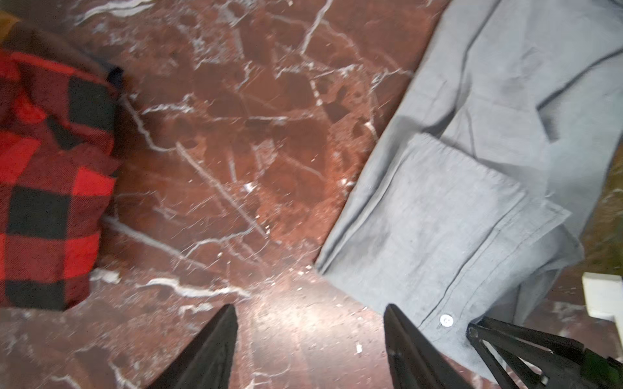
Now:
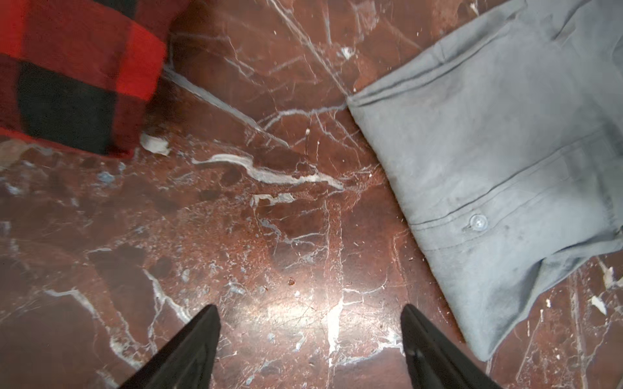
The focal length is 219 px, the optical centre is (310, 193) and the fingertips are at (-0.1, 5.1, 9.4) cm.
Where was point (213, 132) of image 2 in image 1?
[148, 263]
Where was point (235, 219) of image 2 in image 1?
[168, 324]
